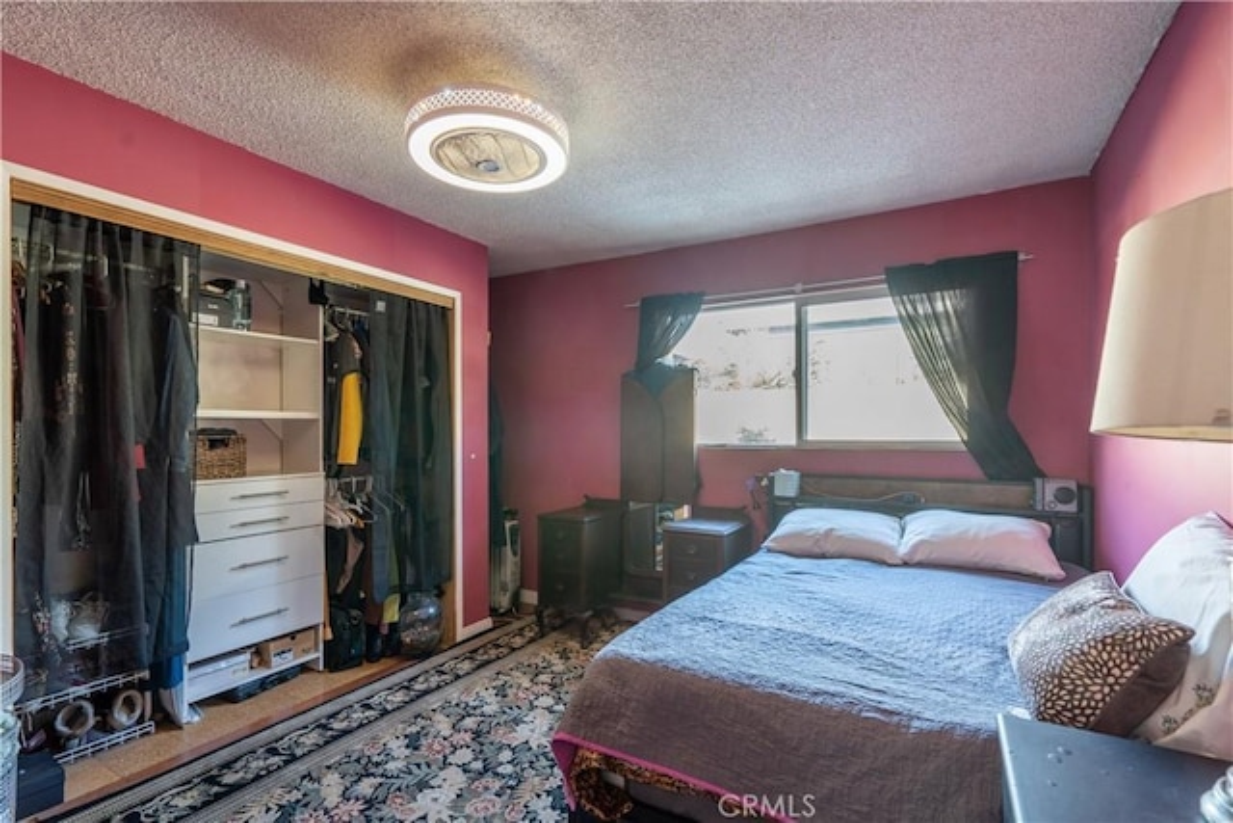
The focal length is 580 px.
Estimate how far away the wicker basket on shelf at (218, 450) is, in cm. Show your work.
Edge pixels: (221, 428), (221, 479)
Real size ≈ 25.2 cm
Apparent size = 479 − 428 = 51 px
Distance from the camera = focal length × real size / apparent size = 580 × 25.2 / 51 = 286.6 cm
